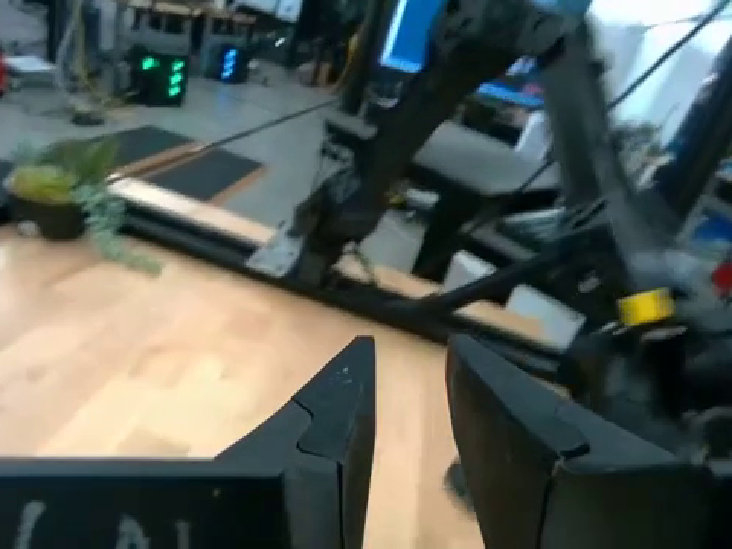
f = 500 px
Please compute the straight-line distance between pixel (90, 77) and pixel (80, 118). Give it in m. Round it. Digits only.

1.0

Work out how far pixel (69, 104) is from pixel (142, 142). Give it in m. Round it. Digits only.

0.8

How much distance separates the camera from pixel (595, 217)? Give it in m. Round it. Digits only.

0.3

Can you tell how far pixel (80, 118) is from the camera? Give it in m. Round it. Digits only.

3.5

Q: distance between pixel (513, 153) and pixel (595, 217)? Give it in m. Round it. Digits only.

1.1

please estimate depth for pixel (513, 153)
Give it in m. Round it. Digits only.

1.3

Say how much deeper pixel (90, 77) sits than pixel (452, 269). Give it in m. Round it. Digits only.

3.3

